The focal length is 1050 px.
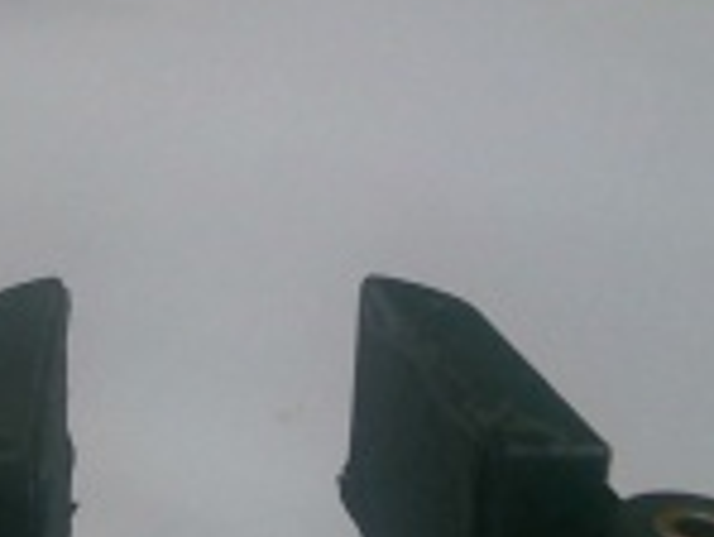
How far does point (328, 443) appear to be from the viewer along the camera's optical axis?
0.274 m

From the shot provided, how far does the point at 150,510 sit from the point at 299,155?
13.9 centimetres

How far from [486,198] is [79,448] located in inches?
5.84

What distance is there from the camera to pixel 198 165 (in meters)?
0.347

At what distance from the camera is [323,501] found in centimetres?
26.3

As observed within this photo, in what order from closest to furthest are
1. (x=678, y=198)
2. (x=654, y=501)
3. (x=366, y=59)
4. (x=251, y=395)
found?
1. (x=654, y=501)
2. (x=251, y=395)
3. (x=678, y=198)
4. (x=366, y=59)

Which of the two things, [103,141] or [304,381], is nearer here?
[304,381]

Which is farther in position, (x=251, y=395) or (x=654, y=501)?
(x=251, y=395)

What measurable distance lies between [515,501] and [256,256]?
248mm

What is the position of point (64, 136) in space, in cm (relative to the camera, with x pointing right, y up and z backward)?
(-10.3, 4.7, -35.7)

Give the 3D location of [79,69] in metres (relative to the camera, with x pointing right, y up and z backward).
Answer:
(-0.105, 0.076, -0.384)

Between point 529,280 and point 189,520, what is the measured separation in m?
0.121

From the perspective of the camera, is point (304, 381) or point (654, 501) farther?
point (304, 381)

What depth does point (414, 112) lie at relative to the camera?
36.6cm

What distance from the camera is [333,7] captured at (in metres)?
0.410

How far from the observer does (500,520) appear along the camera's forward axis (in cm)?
7.5

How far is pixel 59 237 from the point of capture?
32.3 cm

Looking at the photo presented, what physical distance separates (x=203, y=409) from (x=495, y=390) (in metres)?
0.207

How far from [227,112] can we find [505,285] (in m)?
0.117

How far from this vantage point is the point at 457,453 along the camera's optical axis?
7.8cm

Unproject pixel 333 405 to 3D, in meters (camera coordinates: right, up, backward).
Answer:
(-0.007, -0.036, -0.282)

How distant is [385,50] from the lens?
1.281 feet

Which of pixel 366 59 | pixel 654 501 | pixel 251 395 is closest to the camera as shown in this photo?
pixel 654 501
